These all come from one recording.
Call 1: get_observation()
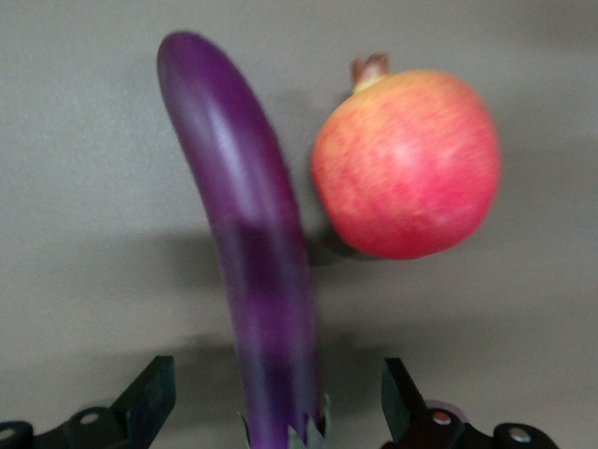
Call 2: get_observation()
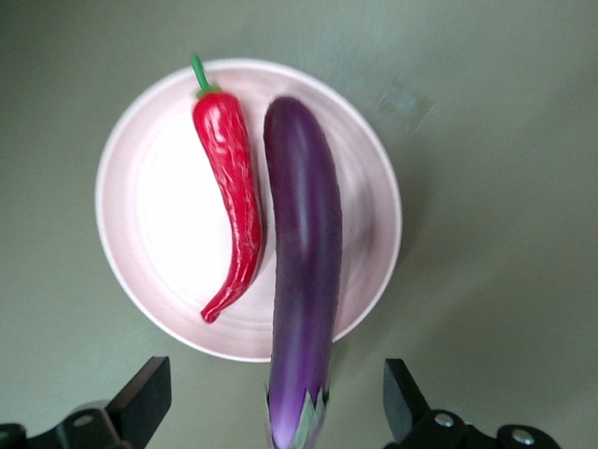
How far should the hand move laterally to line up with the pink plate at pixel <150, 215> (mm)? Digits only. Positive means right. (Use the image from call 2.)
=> -96
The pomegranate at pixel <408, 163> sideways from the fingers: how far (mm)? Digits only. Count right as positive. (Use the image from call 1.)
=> 49
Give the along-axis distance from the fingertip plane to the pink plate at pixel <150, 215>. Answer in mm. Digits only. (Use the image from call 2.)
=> 96
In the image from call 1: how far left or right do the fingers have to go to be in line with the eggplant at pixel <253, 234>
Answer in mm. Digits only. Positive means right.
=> -10
